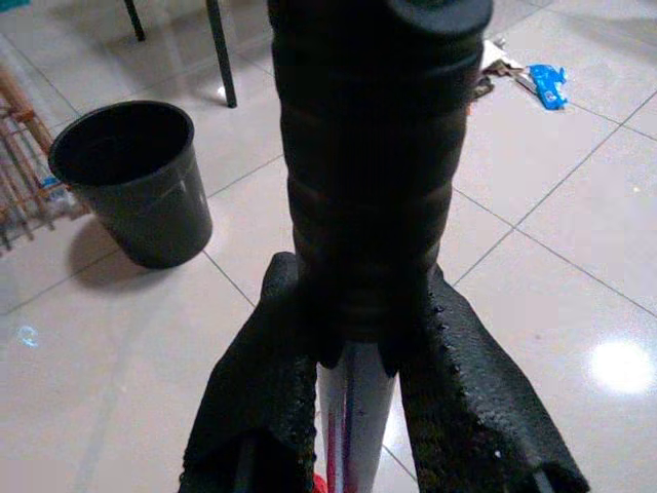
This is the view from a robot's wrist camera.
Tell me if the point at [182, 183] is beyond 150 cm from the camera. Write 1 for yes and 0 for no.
0
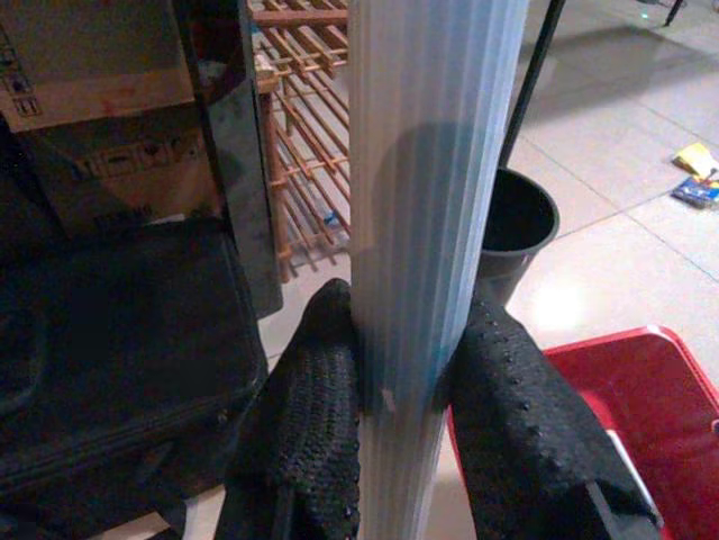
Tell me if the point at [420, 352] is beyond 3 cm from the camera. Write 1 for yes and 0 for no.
1
